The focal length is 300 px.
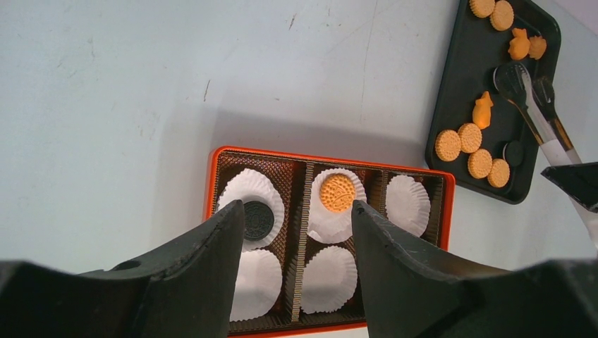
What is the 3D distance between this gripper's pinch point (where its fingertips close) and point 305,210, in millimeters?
200

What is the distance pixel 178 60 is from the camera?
332mm

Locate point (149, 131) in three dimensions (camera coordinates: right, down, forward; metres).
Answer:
(-0.162, -0.042, 0.323)

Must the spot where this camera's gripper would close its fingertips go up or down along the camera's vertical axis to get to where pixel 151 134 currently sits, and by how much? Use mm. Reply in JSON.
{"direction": "up", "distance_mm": 56}

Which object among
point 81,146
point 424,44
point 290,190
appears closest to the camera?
point 81,146

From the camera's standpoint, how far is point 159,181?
328 millimetres

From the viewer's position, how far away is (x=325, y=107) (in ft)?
1.31

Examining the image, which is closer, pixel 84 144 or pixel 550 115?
pixel 84 144

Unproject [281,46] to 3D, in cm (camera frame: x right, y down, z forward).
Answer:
(-2.3, -15.4, 37.4)

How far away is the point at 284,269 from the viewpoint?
37.1 centimetres

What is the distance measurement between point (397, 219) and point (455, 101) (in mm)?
216

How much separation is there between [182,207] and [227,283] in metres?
0.25

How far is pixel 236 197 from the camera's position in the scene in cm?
34.7

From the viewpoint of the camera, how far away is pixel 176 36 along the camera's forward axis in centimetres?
33.0

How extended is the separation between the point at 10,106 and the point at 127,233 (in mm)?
158

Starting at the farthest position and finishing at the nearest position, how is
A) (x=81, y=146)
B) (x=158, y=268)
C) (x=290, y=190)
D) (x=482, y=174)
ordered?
(x=482, y=174), (x=290, y=190), (x=81, y=146), (x=158, y=268)

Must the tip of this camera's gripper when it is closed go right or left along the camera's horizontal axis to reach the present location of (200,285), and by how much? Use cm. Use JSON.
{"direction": "left", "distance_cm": 2.6}

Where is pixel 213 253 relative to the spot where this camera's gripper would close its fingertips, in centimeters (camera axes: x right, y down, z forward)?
(-2.6, 0.8, -5.5)

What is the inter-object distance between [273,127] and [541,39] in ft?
1.74

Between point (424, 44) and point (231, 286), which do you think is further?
point (424, 44)

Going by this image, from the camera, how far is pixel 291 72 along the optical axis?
380 millimetres

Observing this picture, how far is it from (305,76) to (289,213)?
0.17m

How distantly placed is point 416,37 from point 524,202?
0.37m

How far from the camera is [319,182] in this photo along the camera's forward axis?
1.250ft

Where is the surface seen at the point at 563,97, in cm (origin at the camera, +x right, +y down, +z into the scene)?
(51.6, -14.3, 58.9)

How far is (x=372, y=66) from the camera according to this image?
0.42m

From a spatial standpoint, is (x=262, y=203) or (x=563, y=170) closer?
(x=262, y=203)
